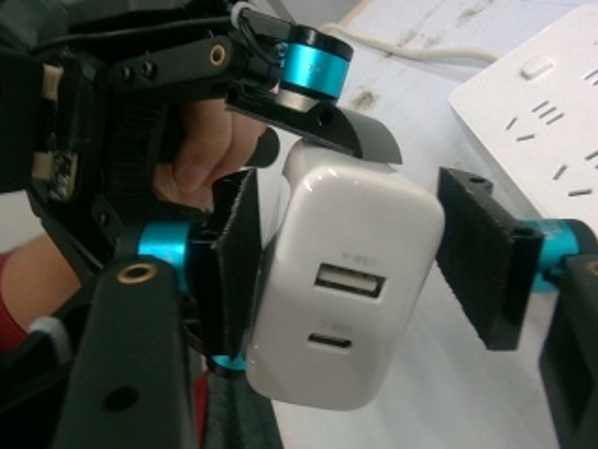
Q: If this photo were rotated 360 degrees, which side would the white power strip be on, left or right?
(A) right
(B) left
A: A
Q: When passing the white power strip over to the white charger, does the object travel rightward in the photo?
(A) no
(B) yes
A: A
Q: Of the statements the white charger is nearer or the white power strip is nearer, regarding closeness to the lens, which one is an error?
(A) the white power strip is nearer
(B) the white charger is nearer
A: A
